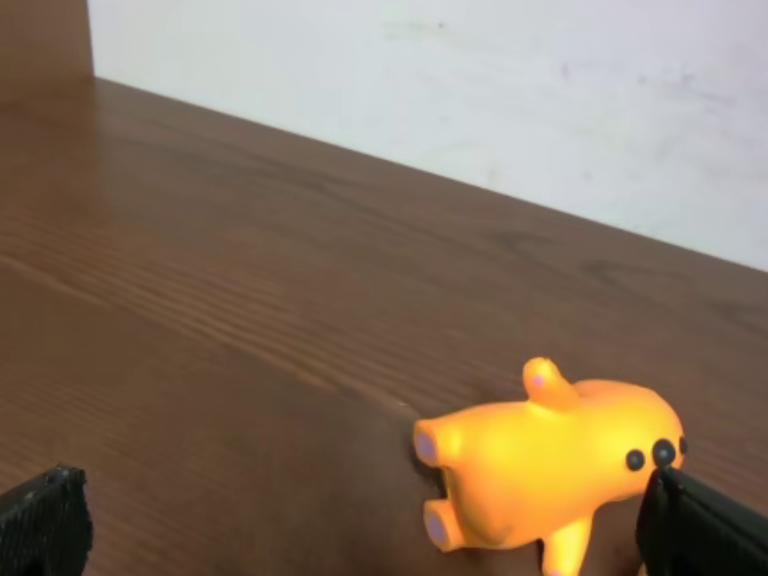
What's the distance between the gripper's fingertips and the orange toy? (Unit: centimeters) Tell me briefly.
Distance from the fingertips to the orange toy: 17.4 cm.
